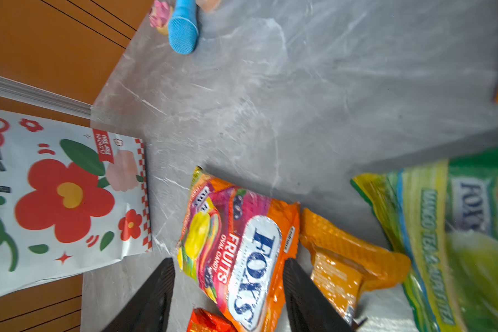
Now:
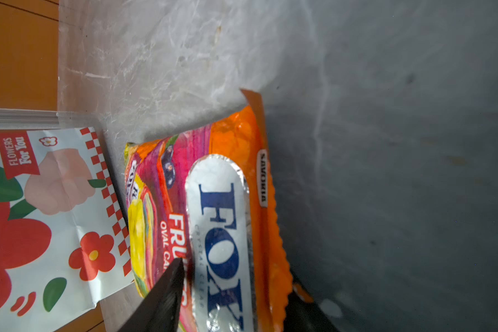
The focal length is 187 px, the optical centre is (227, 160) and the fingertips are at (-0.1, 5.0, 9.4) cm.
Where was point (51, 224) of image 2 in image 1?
[115, 197]
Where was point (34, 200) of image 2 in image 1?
[110, 179]
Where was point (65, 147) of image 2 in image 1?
[127, 149]
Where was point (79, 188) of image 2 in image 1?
[131, 179]
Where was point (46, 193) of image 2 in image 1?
[116, 176]
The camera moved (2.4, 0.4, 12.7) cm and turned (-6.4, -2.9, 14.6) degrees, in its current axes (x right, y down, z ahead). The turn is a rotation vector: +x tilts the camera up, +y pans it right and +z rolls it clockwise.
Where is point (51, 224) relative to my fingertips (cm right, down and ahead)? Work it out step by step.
Match in image 1: (115, 197)
Lens distortion: small
Without the rotation = (115, 197) rotated by (6.4, 2.9, -14.6) degrees = (139, 200)
Shift in x = 139 - 51 = 88 px
Pixels from centre = 139 - 227 = -88 px
Depth = (focal length × move right - pixels from centre × move ahead) / shift = (187 × 2.4 - (-88) × 12.7) / 88 = (448.8 - (-1117.6)) / 88 = 1566.4 / 88 = 17.8 cm
Right of the camera ≈ -16.8 cm
Down from the camera ≈ 5.7 cm
Offset = (right, down, depth) - fingertips = (-16.8, 5.7, 17.8) - (-0.1, 5.0, 9.4) = (-16.7, 0.7, 8.4) cm
Would the fingertips close on that exact spot? no
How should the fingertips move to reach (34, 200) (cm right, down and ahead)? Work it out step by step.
Match in image 1: (110, 179)
Lens distortion: small
Without the rotation = (110, 179) rotated by (6.4, 2.9, -14.6) degrees = (130, 184)
Shift in x = 130 - 34 = 96 px
Pixels from centre = 130 - 227 = -97 px
Depth = (focal length × move right - pixels from centre × move ahead) / shift = (187 × 2.4 - (-97) × 12.7) / 96 = (448.8 - (-1231.9)) / 96 = 1680.7 / 96 = 17.5 cm
Right of the camera ≈ -18.0 cm
Down from the camera ≈ 3.5 cm
Offset = (right, down, depth) - fingertips = (-18.0, 3.5, 17.5) - (-0.1, 5.0, 9.4) = (-17.9, -1.5, 8.1) cm
Would the fingertips close on that exact spot? no
